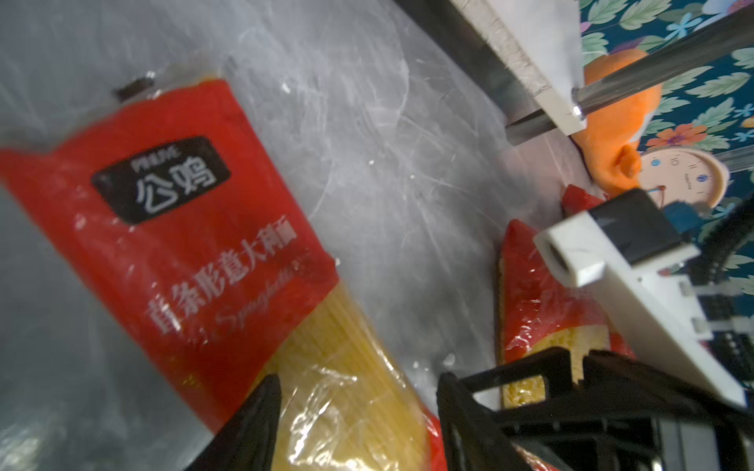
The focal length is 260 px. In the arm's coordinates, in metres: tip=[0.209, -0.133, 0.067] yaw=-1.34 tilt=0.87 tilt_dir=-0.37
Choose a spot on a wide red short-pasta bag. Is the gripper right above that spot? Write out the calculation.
Wide red short-pasta bag: at (158, 198)
Going straight down, the gripper lands at: (324, 373)
Gap right in the image ≈ -0.066 m
Gap up in the image ≈ 0.063 m
Image right, in the arm's axes = (cos(yaw), sin(yaw)) = (cos(-1.34), sin(-1.34)) = (0.229, -0.973)
Image up, in the arm's axes = (-sin(yaw), cos(yaw)) = (0.973, 0.229)
Move = gap right × image right + gap up × image up = -0.066 × (0.229, -0.973) + 0.063 × (0.973, 0.229) = (0.046, 0.079) m
Goal = tip + move = (0.209, -0.133) + (0.046, 0.079) = (0.255, -0.054) m
Length of the move = √(0.046² + 0.079²) = 0.091 m
Lined up (within 0.02 m)? 0.091 ≥ 0.02, so no
